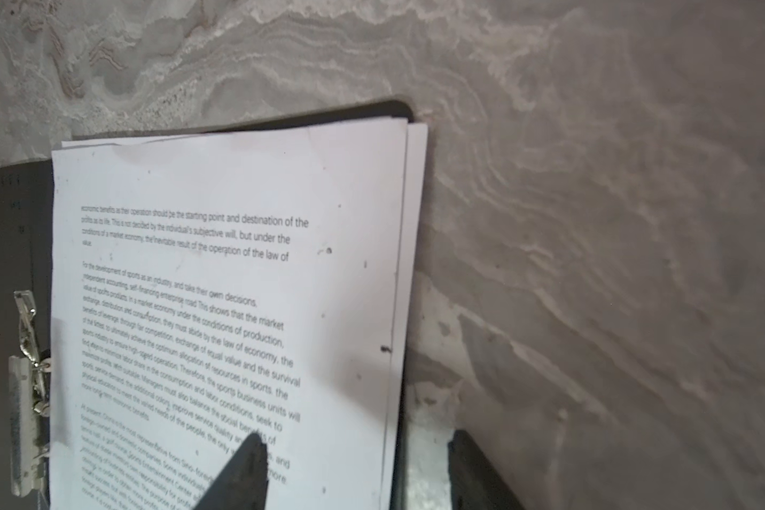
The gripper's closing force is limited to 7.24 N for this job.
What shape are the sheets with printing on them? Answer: The sheets are rectangular.
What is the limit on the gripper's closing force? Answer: The closing force is limited to 7.24 N.
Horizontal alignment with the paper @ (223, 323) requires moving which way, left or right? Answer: Left
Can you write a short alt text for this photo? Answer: Printed pages on a dark clipboard-like backing rest on a grey marbled surface, with two dark gripper tips at the bottom edge.
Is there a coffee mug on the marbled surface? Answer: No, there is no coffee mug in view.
